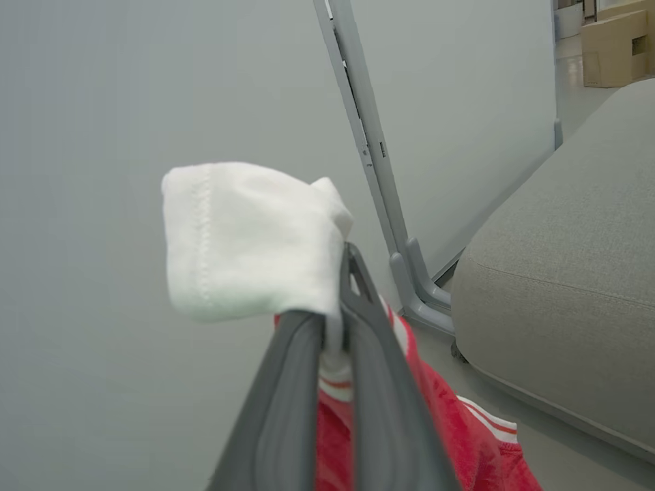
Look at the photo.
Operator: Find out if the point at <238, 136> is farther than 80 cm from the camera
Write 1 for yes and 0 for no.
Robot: 0
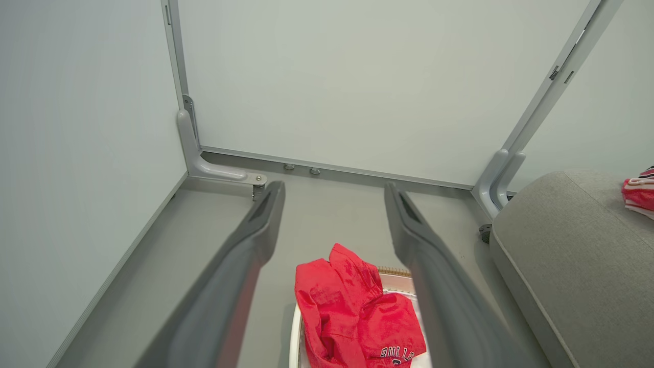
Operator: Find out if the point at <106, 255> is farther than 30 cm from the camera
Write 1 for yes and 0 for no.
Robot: 1
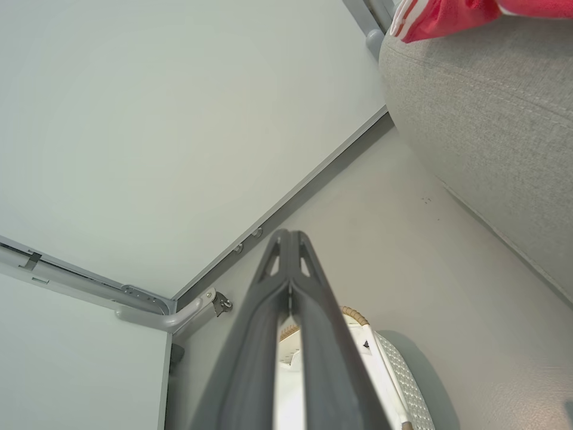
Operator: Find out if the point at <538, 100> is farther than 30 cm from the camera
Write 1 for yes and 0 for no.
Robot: 0
